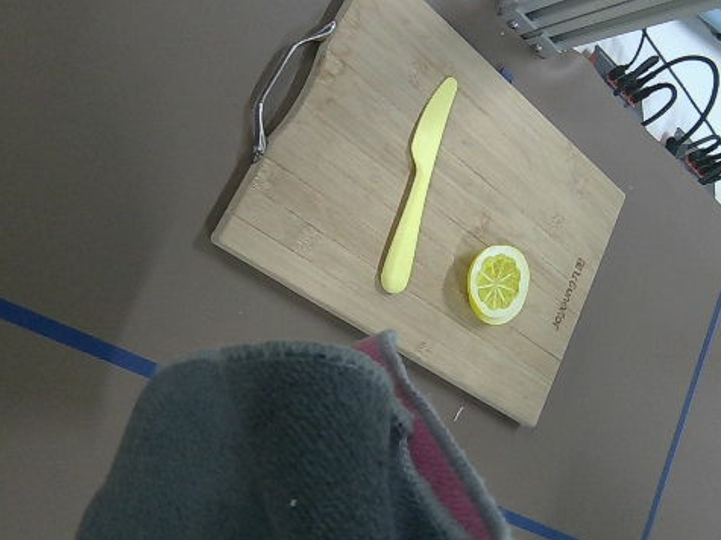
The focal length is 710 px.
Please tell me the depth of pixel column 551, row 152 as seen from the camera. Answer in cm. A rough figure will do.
Roughly 60 centimetres

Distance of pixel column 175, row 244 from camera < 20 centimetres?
No

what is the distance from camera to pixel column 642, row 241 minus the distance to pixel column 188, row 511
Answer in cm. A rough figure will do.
Roughly 51 centimetres

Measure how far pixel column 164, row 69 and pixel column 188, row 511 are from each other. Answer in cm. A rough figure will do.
Roughly 33 centimetres

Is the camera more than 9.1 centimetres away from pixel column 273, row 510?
Yes

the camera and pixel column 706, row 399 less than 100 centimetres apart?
Yes

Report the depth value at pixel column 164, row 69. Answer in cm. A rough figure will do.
Roughly 44 centimetres

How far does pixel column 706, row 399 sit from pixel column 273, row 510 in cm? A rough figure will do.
Roughly 73 centimetres

